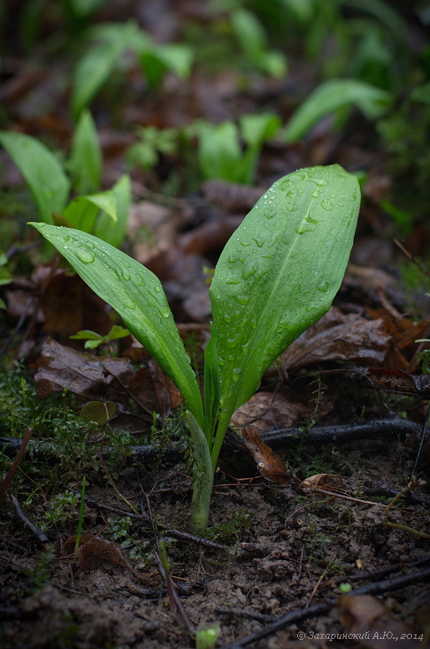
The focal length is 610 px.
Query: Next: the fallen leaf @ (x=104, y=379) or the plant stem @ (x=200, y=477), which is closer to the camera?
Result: plant stem
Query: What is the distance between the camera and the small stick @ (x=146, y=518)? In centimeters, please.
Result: 25.0
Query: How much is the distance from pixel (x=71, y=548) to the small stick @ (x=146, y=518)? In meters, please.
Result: 0.031
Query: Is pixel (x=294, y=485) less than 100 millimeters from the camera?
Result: no
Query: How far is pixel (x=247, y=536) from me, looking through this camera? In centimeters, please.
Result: 25.0
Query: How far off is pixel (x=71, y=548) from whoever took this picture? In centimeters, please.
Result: 24.0
